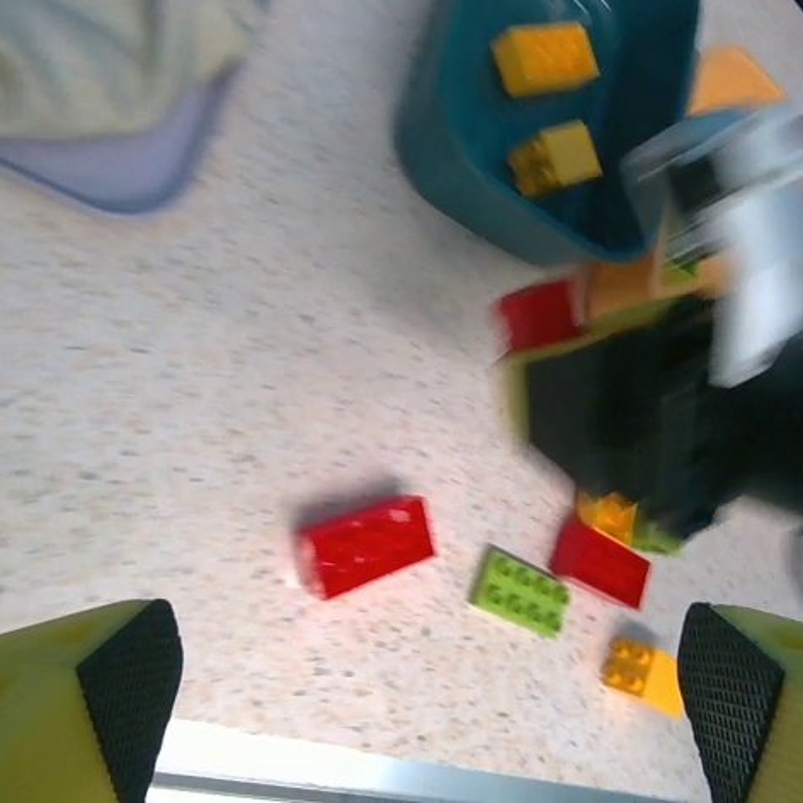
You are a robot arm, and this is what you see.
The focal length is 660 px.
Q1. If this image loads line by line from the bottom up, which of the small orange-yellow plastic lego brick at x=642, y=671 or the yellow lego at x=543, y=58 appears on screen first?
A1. the small orange-yellow plastic lego brick

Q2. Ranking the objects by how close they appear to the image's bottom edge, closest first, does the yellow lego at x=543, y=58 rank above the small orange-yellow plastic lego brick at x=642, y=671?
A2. no

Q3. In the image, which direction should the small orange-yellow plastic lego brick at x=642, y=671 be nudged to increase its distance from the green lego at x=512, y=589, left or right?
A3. right

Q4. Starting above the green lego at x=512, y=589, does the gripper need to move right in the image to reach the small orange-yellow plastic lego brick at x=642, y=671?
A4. yes

